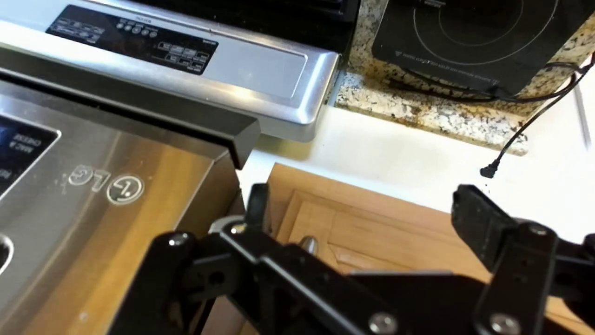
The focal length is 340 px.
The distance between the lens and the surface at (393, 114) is 29 inches.
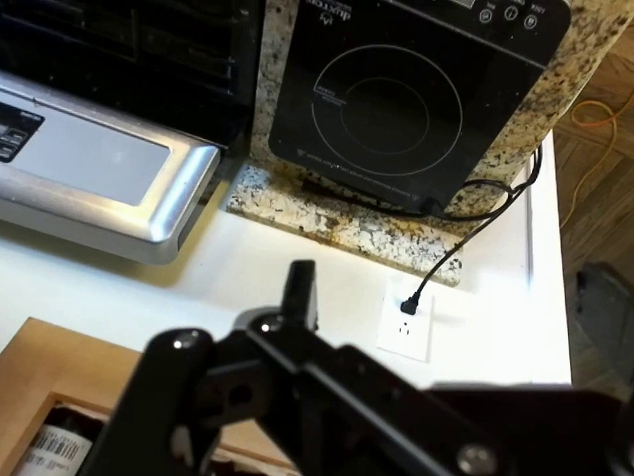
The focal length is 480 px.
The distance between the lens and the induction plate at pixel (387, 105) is 25 inches.
